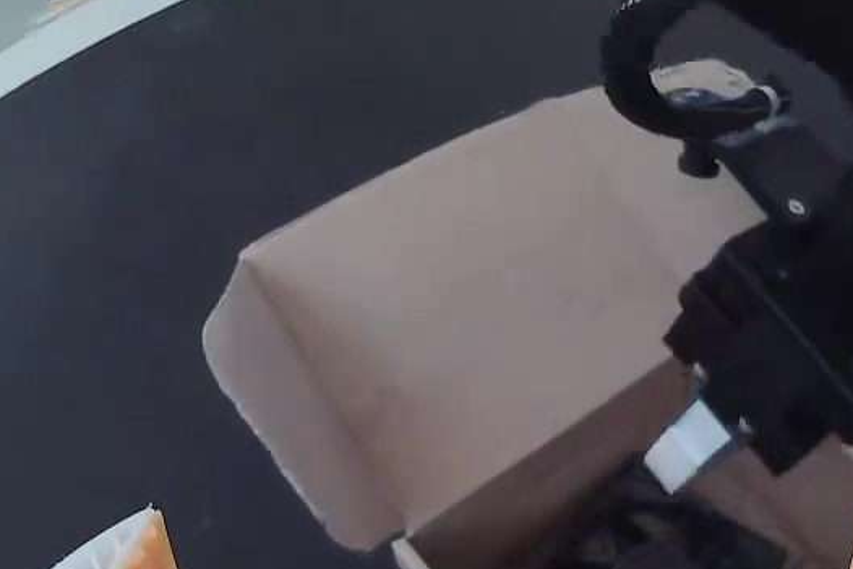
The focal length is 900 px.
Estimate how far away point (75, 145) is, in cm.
66.9
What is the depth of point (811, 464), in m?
0.378
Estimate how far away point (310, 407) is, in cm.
31.4
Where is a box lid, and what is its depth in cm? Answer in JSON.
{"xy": [407, 339], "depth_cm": 35.2}
